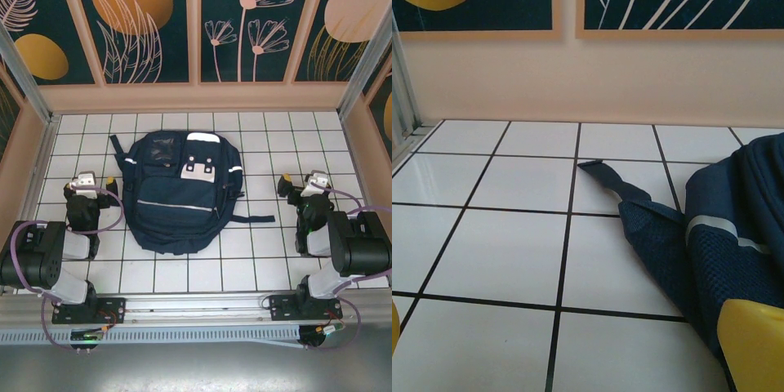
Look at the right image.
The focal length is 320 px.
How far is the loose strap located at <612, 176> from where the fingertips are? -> around 257 mm
